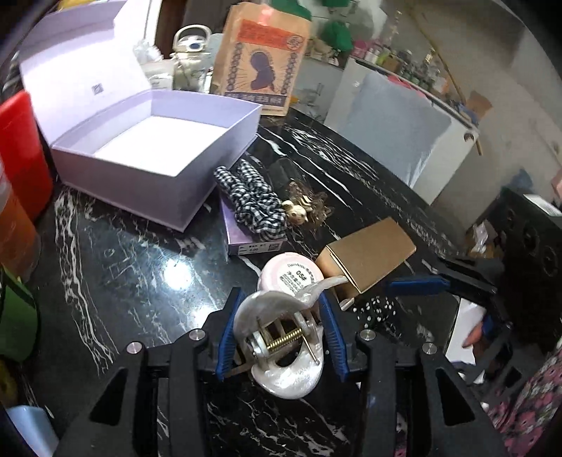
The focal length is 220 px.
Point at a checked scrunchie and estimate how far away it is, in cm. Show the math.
Pixel: (258, 210)
Edge pixels: (234, 210), (271, 191)
Apparent size = √((271 − 234)² + (210 − 191)²) = 42 px
True size ≈ 3.3 cm
Depth = focal length × true size ÷ apparent size = 220 × 3.3 ÷ 42 = 17.3 cm
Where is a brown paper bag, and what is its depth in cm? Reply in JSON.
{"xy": [260, 54], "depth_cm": 28.4}
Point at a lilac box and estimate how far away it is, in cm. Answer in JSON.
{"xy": [143, 149], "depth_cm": 23.6}
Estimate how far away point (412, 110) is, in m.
0.669
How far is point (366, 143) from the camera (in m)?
0.813
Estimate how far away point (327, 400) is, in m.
0.118
